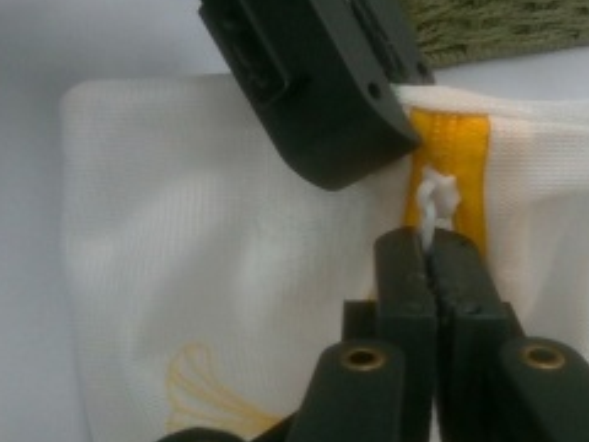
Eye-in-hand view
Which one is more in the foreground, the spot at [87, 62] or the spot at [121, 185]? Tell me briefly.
The spot at [121, 185], by the look of it.
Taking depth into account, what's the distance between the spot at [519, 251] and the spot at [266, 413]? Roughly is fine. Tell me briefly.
Around 8 cm, point to point.
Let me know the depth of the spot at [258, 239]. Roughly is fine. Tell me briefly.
I'd estimate 16 cm.
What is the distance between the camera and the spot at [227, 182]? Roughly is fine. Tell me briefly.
Approximately 16 cm.
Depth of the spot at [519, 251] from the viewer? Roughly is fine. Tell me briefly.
12 cm or so.
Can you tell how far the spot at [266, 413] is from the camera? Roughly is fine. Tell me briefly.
About 14 cm.
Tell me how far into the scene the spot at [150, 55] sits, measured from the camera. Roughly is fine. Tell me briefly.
It's 25 cm away.
